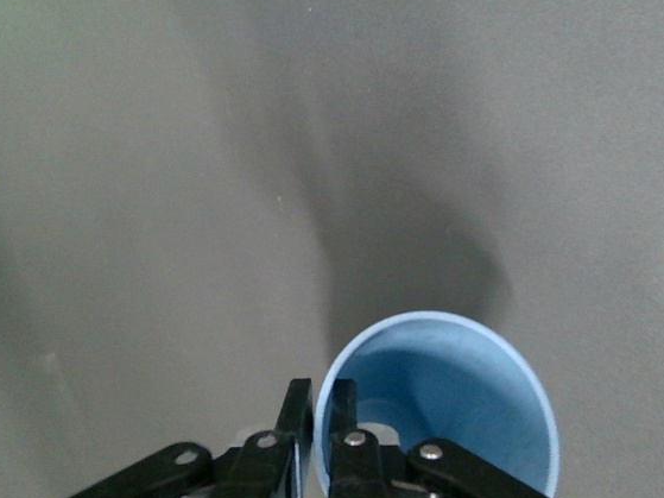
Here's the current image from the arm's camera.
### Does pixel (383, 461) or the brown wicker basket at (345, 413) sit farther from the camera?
No brown wicker basket in view.

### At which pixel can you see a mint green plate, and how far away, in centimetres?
Mint green plate not visible.

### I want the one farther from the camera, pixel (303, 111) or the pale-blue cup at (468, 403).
Pixel (303, 111).

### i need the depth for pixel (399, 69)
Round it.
20 cm.

